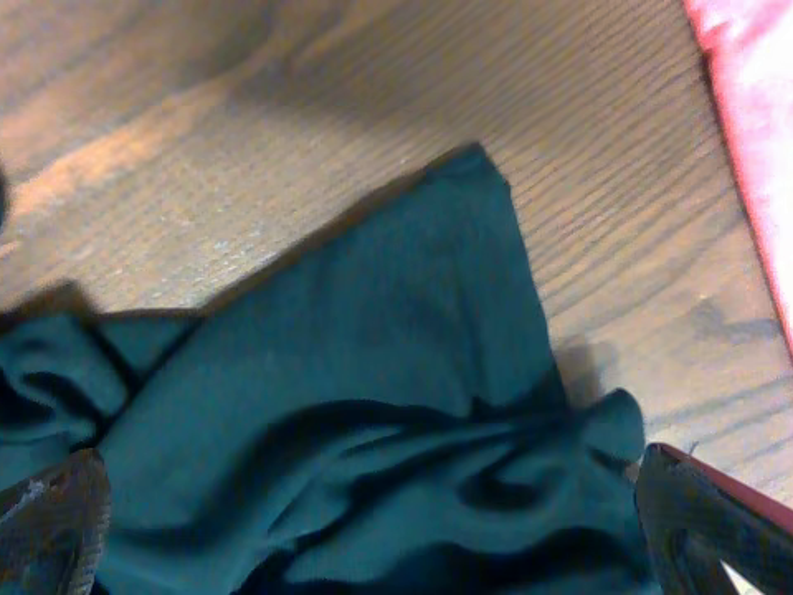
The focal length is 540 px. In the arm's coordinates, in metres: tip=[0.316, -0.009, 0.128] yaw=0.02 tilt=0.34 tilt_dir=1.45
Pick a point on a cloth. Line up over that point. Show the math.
Cloth: pixel (349, 448)
Spot straight below the gripper: (353, 347)
Offset right in the picture ≈ -0.001 m
Offset up in the picture ≈ -0.043 m
Picture right, in the arm's axes = (cos(yaw), sin(yaw)) = (cos(0.02), sin(0.02)) = (1.000, 0.020)
Picture up, in the arm's axes = (-sin(yaw), cos(yaw)) = (-0.020, 1.000)
Move = offset right × picture right + offset up × picture up = -0.001 × (1.000, 0.020) + (-0.043) × (-0.020, 1.000) = (0.000, -0.043) m
Goal = tip + move = (0.316, -0.009) + (0.000, -0.043) = (0.316, -0.052) m
Length of the move = √(0.000² + (-0.043)²) = 0.043 m
Already lined up (within 0.02 m)? 0.043 ≥ 0.02, so no
